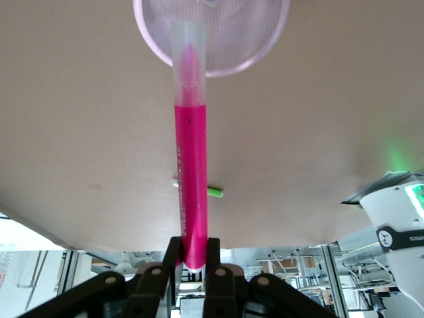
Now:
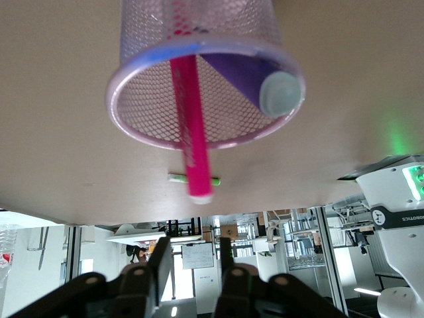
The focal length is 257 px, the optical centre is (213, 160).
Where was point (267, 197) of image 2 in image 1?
[271, 225]
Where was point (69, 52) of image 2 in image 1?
[100, 18]
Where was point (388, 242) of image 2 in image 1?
[397, 264]
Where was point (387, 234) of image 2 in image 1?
[396, 255]
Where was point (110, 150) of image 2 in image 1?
[120, 139]
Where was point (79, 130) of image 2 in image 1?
[96, 110]
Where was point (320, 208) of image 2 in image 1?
[327, 249]
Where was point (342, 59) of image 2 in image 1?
[329, 42]
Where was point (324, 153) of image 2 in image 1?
[325, 162]
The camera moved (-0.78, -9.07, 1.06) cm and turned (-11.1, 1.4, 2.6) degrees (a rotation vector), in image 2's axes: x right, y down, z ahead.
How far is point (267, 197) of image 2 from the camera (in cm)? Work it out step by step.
Same point in image 1: (271, 225)
Lens distortion: small
Corrected for the turn = (271, 225) rotated by (11.1, -1.4, -2.6) degrees = (265, 171)
Parallax in y = 171 − 197 = -26 px
Pixels from centre = 171 − 160 = 11 px
Depth = (focal length × move down − pixels from centre × move ahead) / parallax = (257 × (-9.07) − 11 × 1.06) / (-26) = (-2330.99 − 11.66) / (-26) = -2342.65 / (-26) = 90.1 cm
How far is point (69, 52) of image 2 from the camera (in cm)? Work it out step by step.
Same point in image 1: (100, 18)
Lens distortion: small
Corrected for the turn = (100, 18) rotated by (11.1, -1.4, -2.6) degrees = (67, -52)
Parallax in y = -52 − 52 = -104 px
Pixels from centre = -52 − 160 = -212 px
Depth = (focal length × move down − pixels from centre × move ahead) / parallax = (257 × (-9.07) − (-212) × 1.06) / (-104) = (-2330.99 − (-224.72)) / (-104) = -2106.27 / (-104) = 20.3 cm
